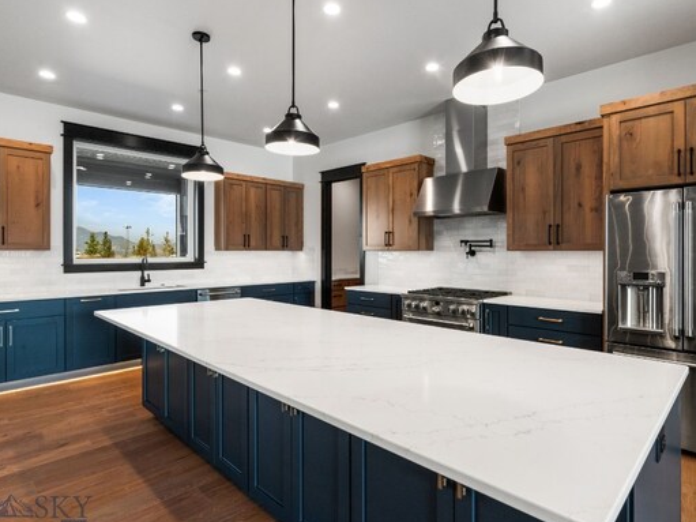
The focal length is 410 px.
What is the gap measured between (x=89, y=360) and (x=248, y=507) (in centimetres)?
315

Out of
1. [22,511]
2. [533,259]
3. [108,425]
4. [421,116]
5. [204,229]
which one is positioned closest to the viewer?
[22,511]

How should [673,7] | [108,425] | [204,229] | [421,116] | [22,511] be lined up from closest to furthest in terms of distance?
[22,511]
[673,7]
[108,425]
[421,116]
[204,229]

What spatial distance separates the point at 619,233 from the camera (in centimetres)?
288

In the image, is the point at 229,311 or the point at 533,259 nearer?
the point at 229,311

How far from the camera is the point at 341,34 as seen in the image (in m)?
3.07

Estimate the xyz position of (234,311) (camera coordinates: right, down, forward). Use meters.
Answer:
(-0.81, 0.36, 3.03)

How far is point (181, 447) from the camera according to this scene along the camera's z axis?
2873mm

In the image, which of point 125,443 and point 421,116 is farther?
point 421,116

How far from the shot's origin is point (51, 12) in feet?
9.31

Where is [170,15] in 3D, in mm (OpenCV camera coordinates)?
(-1208, -1679, 2845)

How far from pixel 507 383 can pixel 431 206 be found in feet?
10.3

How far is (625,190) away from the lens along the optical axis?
114 inches

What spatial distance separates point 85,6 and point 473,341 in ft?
10.5

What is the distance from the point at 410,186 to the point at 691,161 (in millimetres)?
2595

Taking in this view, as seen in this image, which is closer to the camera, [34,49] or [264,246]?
[34,49]

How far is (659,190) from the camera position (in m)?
2.72

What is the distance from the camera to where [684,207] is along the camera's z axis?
260 cm

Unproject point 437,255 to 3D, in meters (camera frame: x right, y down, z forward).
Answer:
(1.06, -0.07, 4.84)

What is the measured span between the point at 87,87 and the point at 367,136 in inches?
126

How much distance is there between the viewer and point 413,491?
1262 millimetres

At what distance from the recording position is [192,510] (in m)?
2.18

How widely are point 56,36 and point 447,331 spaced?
139 inches
